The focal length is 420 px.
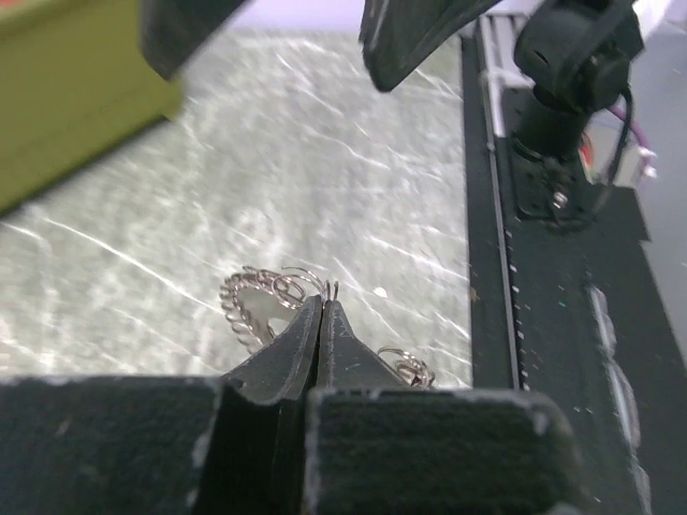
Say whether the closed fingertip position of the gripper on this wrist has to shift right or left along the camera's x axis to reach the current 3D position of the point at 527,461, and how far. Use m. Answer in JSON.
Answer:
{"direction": "right", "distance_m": 0.019}

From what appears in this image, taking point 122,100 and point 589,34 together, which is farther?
point 122,100

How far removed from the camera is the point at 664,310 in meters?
0.327

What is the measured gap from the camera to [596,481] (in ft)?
0.865

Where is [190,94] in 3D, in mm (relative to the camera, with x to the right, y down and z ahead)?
(-190, -207, 524)

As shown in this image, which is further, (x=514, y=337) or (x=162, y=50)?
(x=514, y=337)

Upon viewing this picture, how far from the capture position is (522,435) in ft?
0.102

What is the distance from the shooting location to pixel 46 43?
34.1 cm

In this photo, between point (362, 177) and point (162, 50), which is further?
point (362, 177)

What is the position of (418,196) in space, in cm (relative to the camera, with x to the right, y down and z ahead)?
(7.4, -6.2, 41.1)

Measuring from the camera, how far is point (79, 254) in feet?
1.265

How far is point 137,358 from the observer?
32.5 centimetres

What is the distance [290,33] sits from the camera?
0.603m

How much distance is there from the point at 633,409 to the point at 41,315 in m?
0.461

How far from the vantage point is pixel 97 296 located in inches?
14.12

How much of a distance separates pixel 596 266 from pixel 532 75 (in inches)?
6.75

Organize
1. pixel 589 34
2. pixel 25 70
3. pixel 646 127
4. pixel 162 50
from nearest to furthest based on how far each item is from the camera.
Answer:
pixel 162 50 → pixel 589 34 → pixel 25 70 → pixel 646 127

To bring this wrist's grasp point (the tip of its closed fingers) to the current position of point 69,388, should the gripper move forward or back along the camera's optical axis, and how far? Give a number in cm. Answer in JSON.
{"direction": "back", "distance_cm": 11.6}

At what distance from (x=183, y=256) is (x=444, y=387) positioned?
0.250 meters

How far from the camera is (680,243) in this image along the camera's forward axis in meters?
0.363

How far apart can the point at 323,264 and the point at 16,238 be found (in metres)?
0.299

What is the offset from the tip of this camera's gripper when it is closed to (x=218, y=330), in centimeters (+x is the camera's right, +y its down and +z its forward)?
(-9.3, 3.9, 18.7)

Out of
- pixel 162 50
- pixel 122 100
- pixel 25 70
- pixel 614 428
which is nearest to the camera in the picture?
pixel 162 50

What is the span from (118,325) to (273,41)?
45.1 centimetres

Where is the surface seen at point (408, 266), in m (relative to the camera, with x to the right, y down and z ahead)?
(0.057, 0.006, 0.364)

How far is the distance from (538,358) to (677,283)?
0.142 meters

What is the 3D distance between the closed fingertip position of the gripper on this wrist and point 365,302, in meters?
0.199
